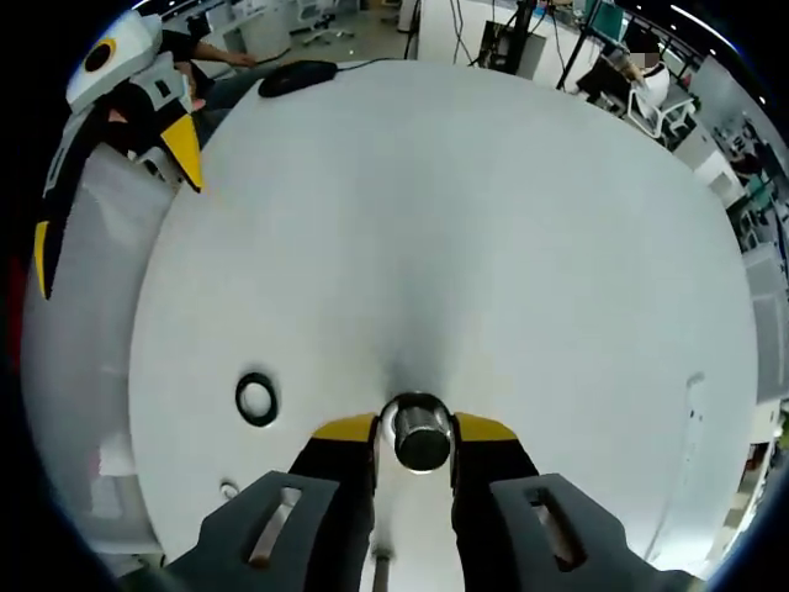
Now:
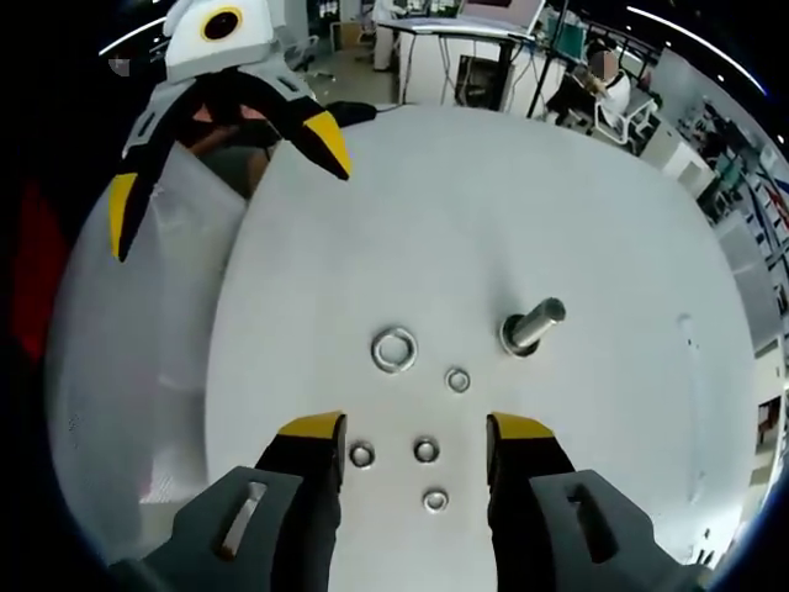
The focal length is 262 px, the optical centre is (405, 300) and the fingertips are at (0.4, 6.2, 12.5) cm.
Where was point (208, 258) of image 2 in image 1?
[135, 252]
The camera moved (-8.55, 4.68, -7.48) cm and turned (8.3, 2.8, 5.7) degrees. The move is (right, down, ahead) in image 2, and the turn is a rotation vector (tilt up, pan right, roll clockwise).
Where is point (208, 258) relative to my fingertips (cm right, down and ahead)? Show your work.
Match in image 1: (135, 252)
Lens distortion: too large to triangulate
Depth ≈ 22.4 cm
Right of the camera ≈ -21.5 cm
Down from the camera ≈ -4.7 cm
Offset = (right, down, depth) − fingertips = (-21.5, -4.7, 22.4) − (0.4, 6.2, 12.5) = (-21.9, -10.9, 9.9) cm
Would the fingertips close on that exact spot? no
